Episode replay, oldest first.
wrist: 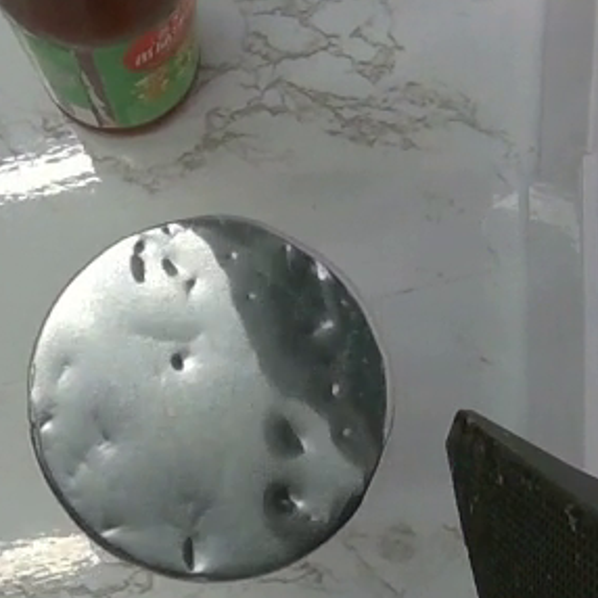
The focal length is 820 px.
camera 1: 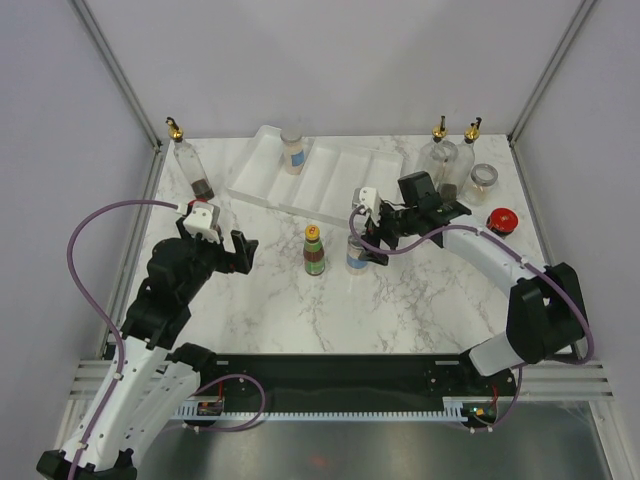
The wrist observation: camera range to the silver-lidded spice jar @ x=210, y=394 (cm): 12
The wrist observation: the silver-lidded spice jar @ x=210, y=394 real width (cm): 5
